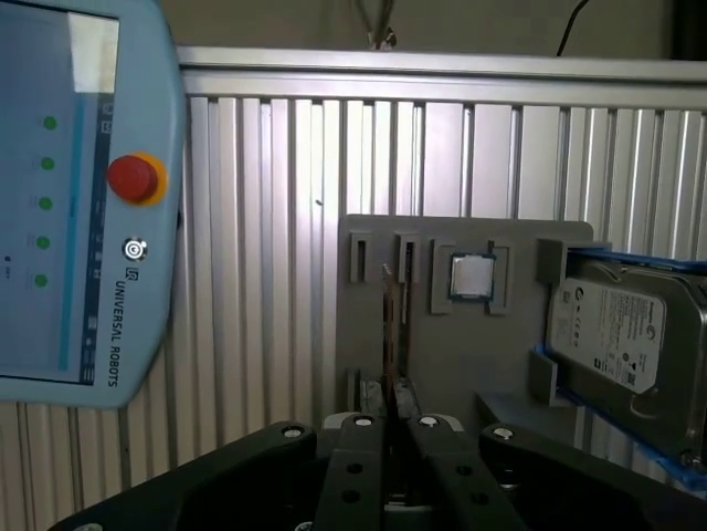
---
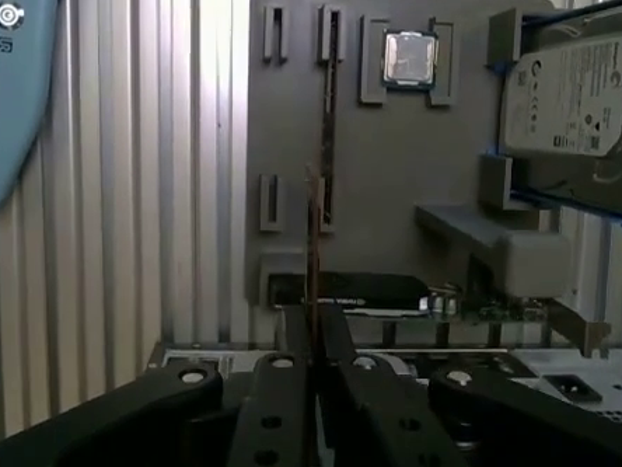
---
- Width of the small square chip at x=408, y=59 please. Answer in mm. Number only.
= 34
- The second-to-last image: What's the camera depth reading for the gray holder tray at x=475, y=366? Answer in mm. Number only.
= 360
